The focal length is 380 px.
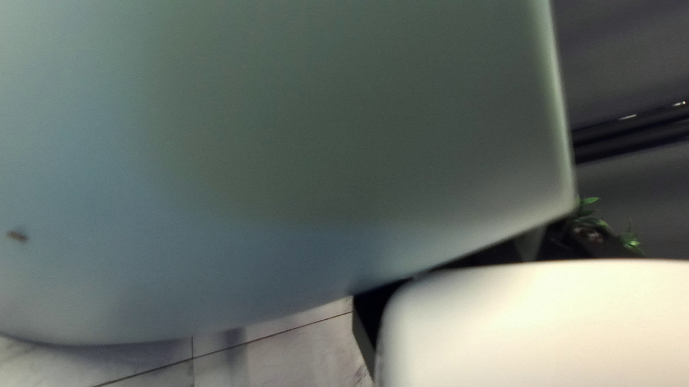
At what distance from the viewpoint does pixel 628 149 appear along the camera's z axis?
520 mm

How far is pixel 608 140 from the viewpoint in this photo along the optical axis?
534mm

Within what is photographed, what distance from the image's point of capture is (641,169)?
512 mm

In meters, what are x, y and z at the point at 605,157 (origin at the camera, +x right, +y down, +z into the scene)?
(0.376, -0.050, 0.537)

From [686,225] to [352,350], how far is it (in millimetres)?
479

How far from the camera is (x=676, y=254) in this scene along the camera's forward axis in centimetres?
49.1

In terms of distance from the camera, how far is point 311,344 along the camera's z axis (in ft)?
0.822

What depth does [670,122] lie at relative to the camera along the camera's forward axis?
1.610 feet

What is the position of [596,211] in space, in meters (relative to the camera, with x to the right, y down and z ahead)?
(0.369, 0.027, 0.546)

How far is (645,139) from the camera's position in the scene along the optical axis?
0.508 metres

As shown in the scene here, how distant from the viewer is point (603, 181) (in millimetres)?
540

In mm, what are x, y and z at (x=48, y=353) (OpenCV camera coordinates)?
(-107, 59, 140)

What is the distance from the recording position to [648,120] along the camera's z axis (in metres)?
0.505
